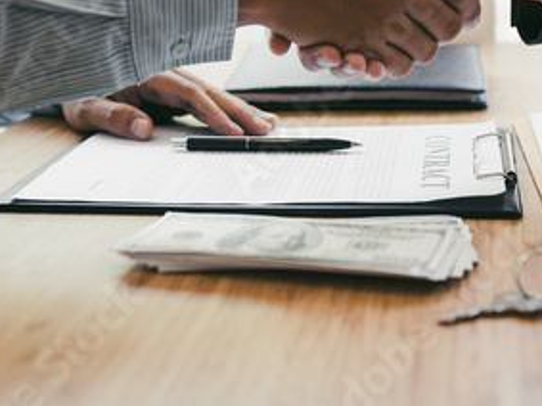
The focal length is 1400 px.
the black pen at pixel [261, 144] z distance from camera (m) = 0.891
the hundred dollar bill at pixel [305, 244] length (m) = 0.180
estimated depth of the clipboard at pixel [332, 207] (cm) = 77.6
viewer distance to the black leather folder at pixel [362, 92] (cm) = 105.5
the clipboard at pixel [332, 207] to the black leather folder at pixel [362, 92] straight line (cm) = 28.6
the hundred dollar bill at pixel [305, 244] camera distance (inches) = 28.1
